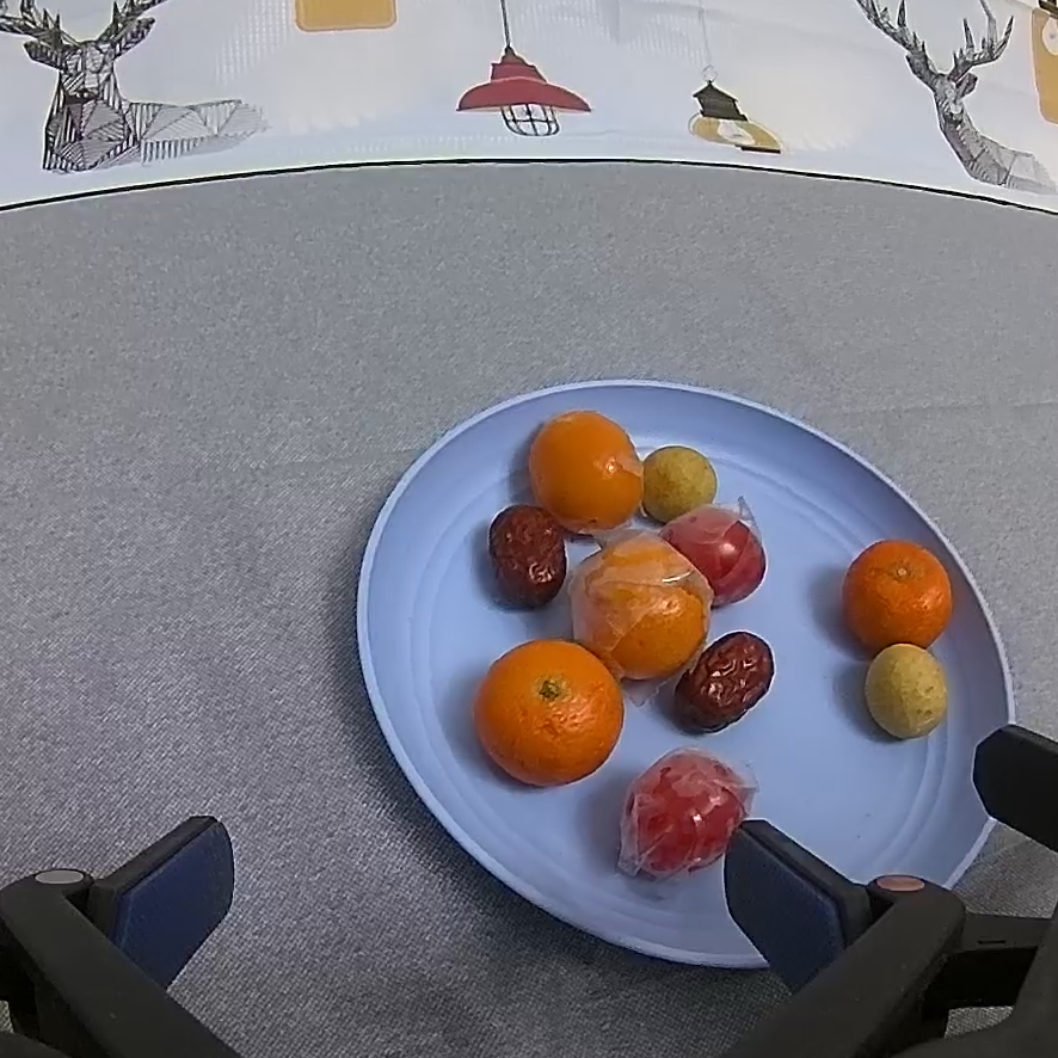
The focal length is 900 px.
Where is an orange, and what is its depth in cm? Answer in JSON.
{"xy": [546, 711], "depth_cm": 21.7}
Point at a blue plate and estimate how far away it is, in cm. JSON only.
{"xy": [857, 797], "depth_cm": 24.2}
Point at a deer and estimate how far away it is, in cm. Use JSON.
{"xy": [997, 166], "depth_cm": 55.0}
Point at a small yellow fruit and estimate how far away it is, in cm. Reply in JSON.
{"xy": [904, 688], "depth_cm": 24.2}
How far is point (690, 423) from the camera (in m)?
0.304
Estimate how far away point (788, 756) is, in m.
0.248
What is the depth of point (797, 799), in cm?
24.1
